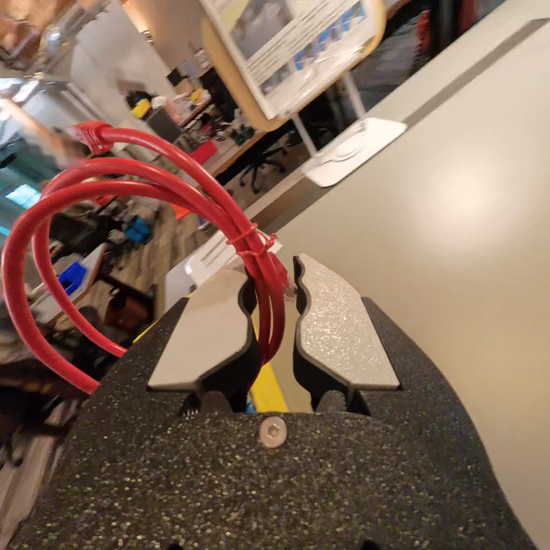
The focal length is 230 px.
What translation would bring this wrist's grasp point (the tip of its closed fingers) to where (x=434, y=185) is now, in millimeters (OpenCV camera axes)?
(283, -149, 264)

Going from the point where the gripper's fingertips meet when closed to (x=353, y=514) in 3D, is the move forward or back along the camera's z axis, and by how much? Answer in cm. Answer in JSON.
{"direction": "back", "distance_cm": 10.4}

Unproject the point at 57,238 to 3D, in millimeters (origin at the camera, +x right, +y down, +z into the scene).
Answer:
(-2961, -494, 3145)

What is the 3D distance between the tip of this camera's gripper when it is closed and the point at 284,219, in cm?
46.1

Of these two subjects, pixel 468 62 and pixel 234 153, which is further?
pixel 234 153

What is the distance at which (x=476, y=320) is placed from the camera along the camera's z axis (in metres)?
0.28

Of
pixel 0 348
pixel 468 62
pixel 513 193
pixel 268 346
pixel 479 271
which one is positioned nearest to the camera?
pixel 268 346

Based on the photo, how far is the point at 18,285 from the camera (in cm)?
10.4

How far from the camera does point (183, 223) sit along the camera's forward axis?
10.914ft

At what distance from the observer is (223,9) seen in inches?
17.41

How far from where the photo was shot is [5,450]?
228.6cm

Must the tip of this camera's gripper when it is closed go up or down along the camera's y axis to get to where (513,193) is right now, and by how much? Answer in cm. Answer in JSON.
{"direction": "up", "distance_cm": 10.6}

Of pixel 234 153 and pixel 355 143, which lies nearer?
pixel 355 143

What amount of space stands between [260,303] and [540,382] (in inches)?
11.77

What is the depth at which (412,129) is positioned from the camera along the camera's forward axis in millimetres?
517

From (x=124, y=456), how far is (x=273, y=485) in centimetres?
3.0

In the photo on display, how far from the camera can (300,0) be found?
0.45 m

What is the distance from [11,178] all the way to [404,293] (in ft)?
25.34

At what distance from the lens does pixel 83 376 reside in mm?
128

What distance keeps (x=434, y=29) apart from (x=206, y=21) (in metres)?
2.43

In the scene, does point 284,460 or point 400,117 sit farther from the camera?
point 400,117

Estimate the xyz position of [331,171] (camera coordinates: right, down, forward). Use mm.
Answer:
(144, -262, 585)

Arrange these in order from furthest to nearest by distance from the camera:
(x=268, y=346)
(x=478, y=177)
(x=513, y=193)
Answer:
(x=478, y=177)
(x=513, y=193)
(x=268, y=346)

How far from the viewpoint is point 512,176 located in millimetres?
345

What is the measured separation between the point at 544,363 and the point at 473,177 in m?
0.29

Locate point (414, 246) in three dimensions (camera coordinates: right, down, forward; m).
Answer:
(0.221, -0.046, 0.366)
